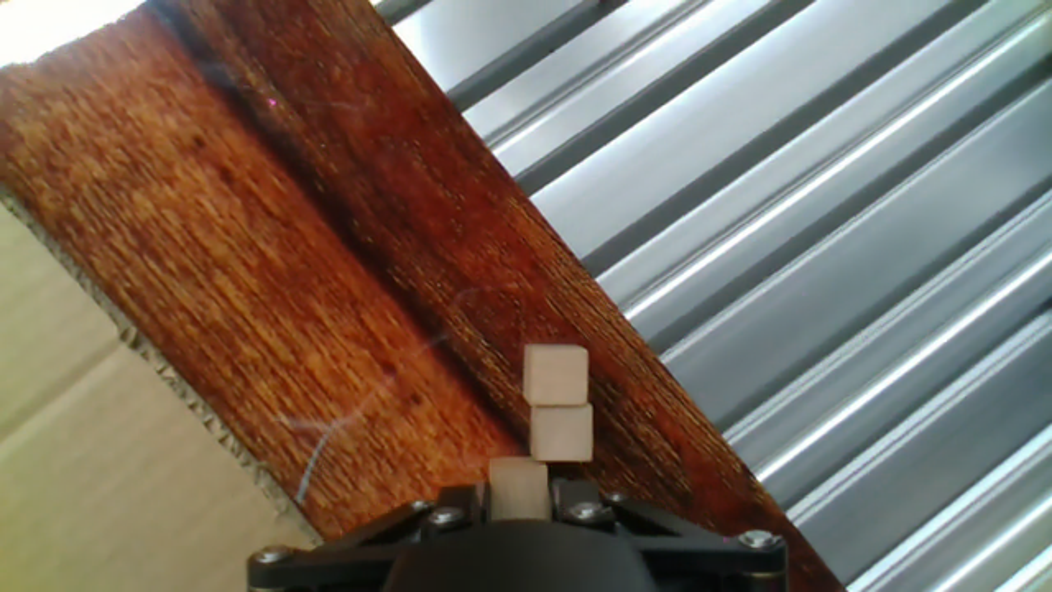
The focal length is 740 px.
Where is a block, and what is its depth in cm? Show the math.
Location: (556, 362)
Opposite edges: (525, 374), (587, 374)
Span in pixels = 587 - 525 = 62 px
Physical span ≈ 2.2 cm
Depth = focal length * physical span / span in pixels = 740 * 2.2 / 62 = 26.3 cm
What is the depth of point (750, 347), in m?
0.286
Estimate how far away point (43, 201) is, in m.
0.257
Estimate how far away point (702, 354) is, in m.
0.284
